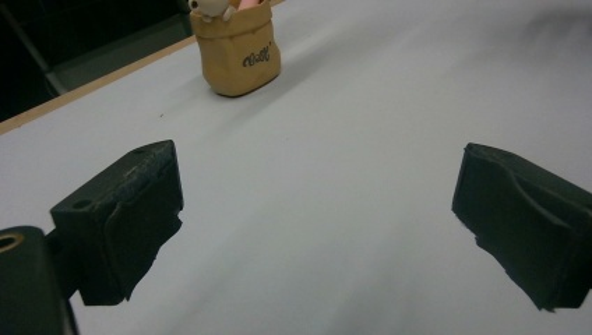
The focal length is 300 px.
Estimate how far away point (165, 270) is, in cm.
17.4
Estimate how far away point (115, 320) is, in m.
0.155
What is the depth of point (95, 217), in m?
0.063
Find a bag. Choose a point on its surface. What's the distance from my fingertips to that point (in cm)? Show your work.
Where the fingertips would meet: at (323, 173), depth ≈ 11.2 cm
Bag: at (240, 62), depth ≈ 28.9 cm
Forward = object depth - fingertip depth = 28.9 - 11.2 = 17.7 cm
Right of the fingertips ≈ -6.3 cm
Down from the fingertips ≈ -10.3 cm
Total distance = √(forward² + right² + down²) = √(17.7² + (-6.3)² + (-10.3)²) = 21.4 cm
